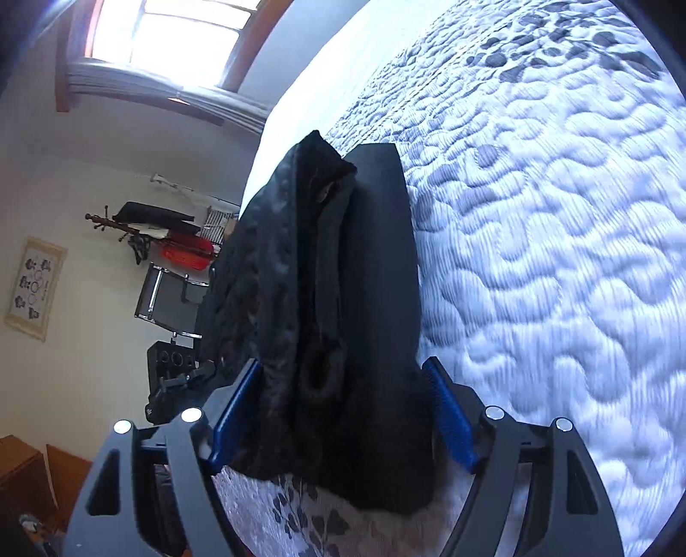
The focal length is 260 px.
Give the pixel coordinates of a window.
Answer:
[185, 38]

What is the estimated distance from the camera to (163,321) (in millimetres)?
1462

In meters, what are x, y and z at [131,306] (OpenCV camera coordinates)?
(-1.870, 0.132, 1.779)

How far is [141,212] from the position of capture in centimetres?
153.3

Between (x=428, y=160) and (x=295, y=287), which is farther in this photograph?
(x=428, y=160)

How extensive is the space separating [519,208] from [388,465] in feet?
0.431

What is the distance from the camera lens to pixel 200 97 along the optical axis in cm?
127.1

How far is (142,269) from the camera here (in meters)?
1.880

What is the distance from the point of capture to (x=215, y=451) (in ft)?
0.204

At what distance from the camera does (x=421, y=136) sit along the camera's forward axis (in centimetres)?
18.4

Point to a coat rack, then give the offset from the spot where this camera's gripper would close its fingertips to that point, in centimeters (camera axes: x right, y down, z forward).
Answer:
[123,227], offset (-183.1, -57.6, 144.6)

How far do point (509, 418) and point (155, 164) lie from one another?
2.925m

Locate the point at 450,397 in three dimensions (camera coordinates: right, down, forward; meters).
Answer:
(0.038, 0.038, 0.083)

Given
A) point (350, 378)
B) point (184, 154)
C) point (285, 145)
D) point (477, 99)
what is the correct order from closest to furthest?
point (350, 378) → point (477, 99) → point (285, 145) → point (184, 154)

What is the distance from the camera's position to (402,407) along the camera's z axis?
0.325 ft

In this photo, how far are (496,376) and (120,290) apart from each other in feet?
8.577

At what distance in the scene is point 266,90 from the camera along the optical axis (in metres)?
1.422

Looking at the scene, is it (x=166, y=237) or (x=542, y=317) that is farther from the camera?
(x=166, y=237)

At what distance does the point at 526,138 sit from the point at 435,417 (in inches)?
5.84
